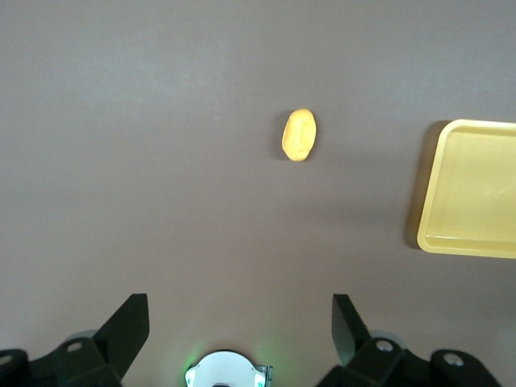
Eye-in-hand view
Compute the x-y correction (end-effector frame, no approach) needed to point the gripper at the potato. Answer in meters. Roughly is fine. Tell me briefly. Jog 0.08 m to the right and 0.14 m up.
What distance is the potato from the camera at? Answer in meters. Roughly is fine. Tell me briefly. The depth is 0.54 m.
